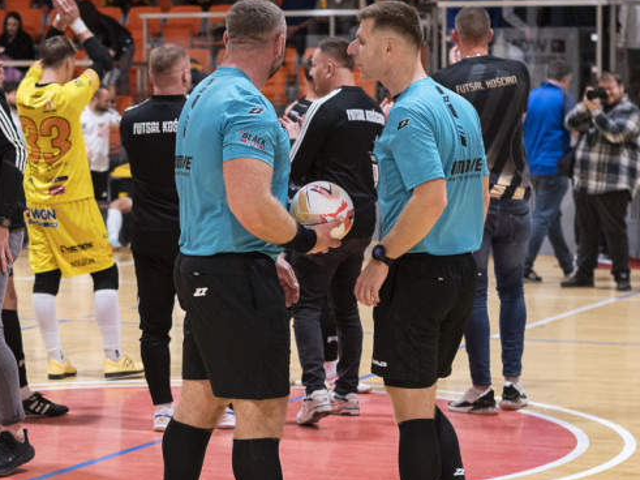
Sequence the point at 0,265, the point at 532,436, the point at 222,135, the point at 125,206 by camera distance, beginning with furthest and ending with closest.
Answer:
1. the point at 125,206
2. the point at 532,436
3. the point at 0,265
4. the point at 222,135

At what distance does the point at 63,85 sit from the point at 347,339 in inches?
84.9

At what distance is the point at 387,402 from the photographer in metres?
8.84

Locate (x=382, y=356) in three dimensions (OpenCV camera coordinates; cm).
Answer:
(22, 40, 532)

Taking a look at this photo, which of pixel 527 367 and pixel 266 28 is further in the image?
pixel 527 367

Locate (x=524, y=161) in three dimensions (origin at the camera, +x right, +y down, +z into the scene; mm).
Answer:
(1116, -429, 8519)

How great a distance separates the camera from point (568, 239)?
17.5 m

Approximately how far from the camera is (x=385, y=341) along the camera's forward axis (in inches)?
209

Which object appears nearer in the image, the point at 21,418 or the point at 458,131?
the point at 458,131

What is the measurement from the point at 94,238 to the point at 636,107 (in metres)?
8.00

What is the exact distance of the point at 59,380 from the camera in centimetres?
955

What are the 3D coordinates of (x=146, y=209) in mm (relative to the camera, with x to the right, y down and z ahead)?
(-863, -154, 7602)

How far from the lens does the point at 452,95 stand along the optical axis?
554 centimetres

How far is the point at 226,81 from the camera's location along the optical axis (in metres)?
5.06

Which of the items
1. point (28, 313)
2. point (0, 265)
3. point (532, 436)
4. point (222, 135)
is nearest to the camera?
point (222, 135)

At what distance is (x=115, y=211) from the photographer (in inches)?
691

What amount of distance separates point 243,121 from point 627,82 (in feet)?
41.1

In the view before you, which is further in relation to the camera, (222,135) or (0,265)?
(0,265)

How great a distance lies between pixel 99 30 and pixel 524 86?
10800mm

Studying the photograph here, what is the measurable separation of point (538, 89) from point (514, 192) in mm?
7249

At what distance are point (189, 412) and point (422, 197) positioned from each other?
3.57ft

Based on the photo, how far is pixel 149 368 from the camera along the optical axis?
25.1 ft

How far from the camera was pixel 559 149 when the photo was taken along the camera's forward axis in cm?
1522
